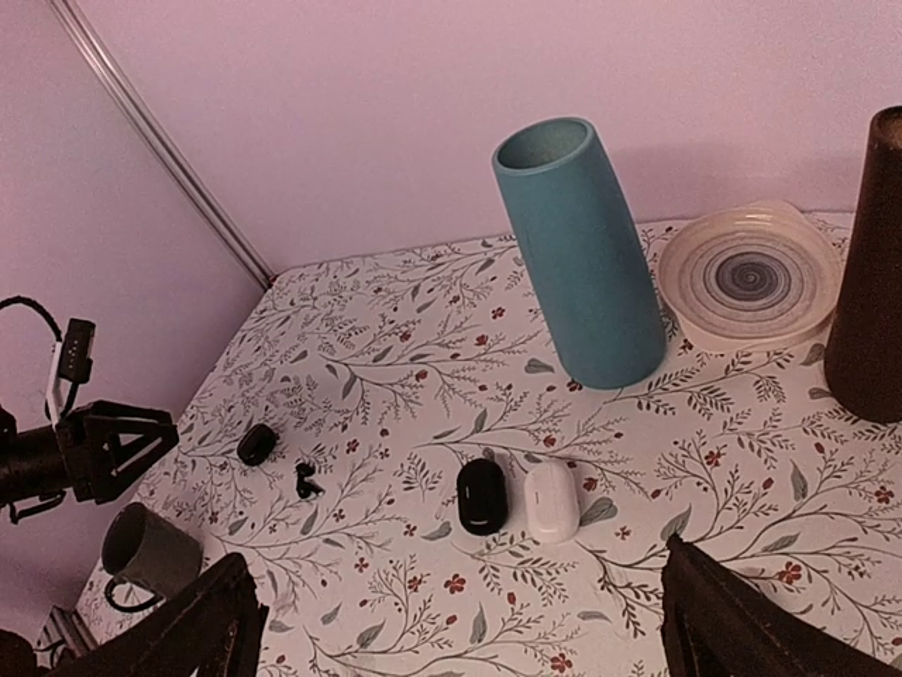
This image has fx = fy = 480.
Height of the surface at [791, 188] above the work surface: 3.1 cm
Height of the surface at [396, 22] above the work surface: 30.5 cm
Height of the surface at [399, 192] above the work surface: 9.4 cm
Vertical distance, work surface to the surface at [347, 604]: 0.0 cm
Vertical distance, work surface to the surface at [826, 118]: 11.3 cm
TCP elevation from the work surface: 24.5 cm
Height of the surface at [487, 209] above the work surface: 4.2 cm
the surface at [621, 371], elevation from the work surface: 2.7 cm
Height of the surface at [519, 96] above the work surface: 17.9 cm
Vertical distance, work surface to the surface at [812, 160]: 6.4 cm
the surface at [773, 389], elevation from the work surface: 0.0 cm
